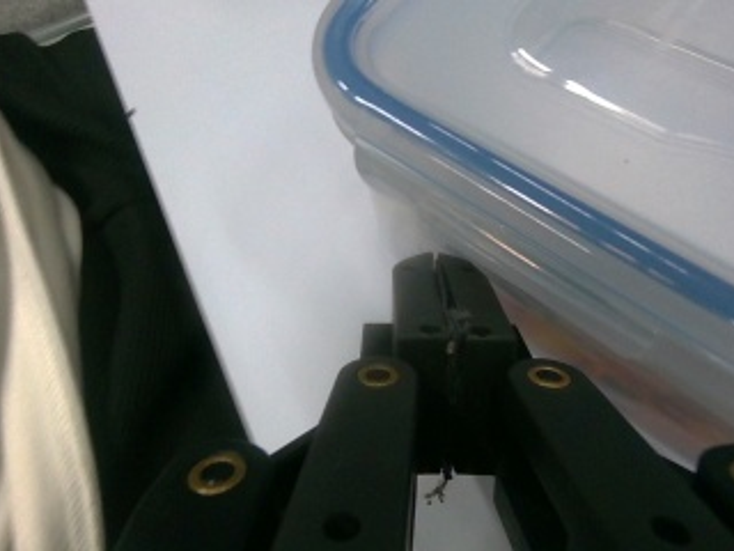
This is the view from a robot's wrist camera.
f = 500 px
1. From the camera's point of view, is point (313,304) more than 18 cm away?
No.
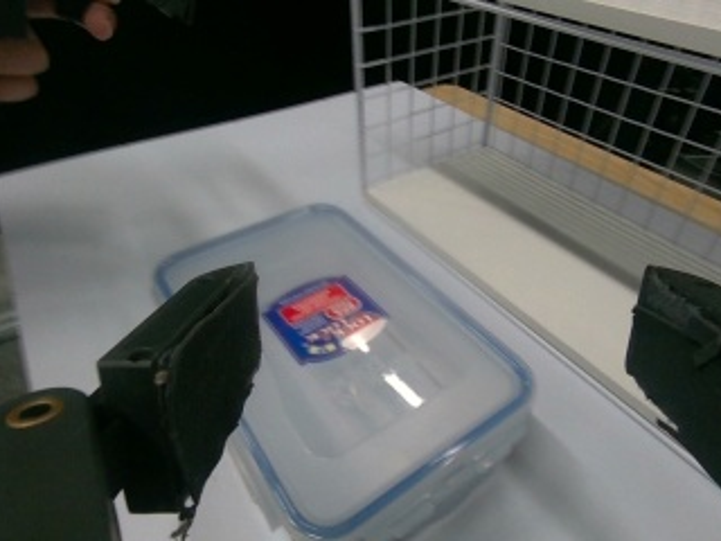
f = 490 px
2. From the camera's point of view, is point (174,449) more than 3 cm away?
Yes.
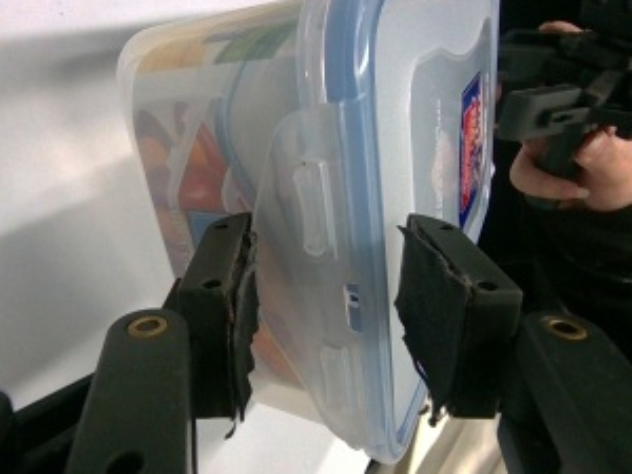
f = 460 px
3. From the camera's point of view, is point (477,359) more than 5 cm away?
Yes.
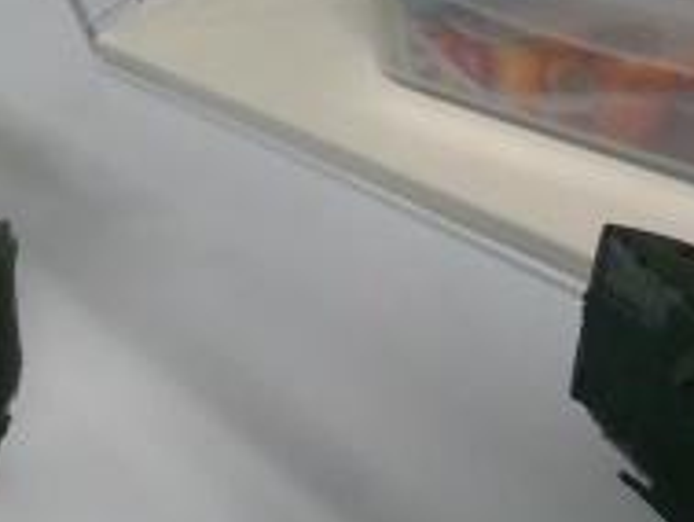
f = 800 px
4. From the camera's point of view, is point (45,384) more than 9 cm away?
Yes.
